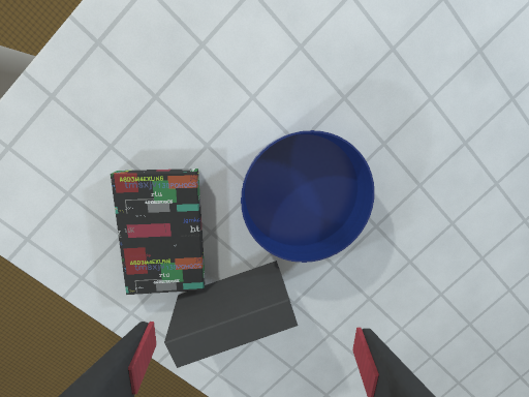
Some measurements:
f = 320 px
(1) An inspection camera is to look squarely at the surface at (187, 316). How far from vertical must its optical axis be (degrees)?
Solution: 90
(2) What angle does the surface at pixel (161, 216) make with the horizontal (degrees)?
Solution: 0
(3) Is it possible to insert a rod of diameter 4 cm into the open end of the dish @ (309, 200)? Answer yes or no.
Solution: Yes.
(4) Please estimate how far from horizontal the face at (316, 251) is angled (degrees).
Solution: 84
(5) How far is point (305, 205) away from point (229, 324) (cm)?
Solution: 10
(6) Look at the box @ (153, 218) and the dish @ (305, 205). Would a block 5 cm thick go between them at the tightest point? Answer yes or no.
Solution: No.
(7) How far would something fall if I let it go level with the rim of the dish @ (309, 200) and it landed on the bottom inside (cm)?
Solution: 2
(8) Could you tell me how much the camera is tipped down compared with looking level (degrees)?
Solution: 74
